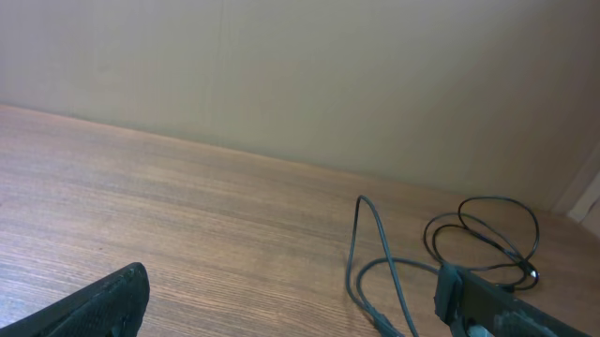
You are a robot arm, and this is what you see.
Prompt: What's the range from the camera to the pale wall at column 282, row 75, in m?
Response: around 0.586 m

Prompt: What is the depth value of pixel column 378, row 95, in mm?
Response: around 584 mm

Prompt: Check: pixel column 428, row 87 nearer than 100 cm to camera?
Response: yep

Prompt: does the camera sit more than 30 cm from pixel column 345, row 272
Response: yep

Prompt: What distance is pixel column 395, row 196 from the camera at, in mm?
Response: around 573 mm

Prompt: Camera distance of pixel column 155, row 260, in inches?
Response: around 13.2 in

